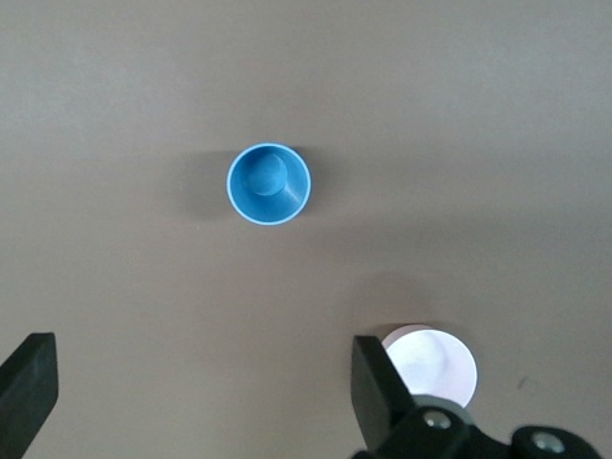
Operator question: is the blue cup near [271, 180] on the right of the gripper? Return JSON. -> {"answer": true}
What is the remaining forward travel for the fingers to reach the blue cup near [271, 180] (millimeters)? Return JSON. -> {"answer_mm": 437}
